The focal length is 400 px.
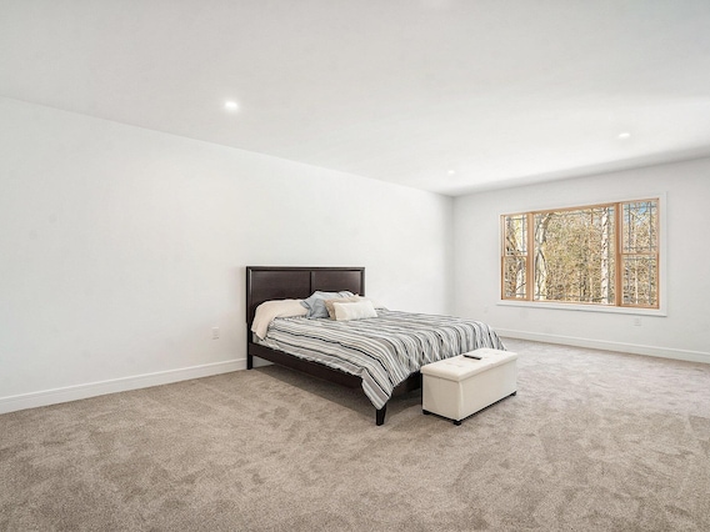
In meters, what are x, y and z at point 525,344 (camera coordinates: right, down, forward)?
(2.68, 1.23, 6.32)

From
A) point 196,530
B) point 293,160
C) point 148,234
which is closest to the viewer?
point 196,530

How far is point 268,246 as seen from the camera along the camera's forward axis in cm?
501

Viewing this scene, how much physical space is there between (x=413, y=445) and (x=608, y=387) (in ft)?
8.26

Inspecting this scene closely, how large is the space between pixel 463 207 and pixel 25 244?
6553mm

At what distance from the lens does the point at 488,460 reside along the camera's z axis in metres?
2.49

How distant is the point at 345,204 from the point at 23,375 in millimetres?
4156

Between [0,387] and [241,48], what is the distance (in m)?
3.32

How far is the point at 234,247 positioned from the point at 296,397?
6.46 ft

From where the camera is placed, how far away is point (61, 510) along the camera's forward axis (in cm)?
195

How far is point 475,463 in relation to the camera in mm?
2442

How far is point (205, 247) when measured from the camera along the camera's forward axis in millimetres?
4454

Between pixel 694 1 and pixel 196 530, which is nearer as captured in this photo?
pixel 196 530

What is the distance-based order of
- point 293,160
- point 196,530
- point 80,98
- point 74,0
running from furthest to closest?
1. point 293,160
2. point 80,98
3. point 74,0
4. point 196,530

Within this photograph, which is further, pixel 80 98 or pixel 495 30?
pixel 80 98

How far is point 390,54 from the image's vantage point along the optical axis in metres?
2.65

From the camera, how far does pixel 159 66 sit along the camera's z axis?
9.21 feet

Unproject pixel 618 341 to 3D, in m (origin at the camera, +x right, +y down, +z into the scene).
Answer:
(3.77, 1.08, 5.79)

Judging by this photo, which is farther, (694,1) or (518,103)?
(518,103)

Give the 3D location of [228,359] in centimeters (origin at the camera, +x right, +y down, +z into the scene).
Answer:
(-148, 109, 464)

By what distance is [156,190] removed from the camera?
13.5ft

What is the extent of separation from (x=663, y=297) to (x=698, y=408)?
249 cm

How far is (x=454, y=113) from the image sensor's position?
11.9 feet
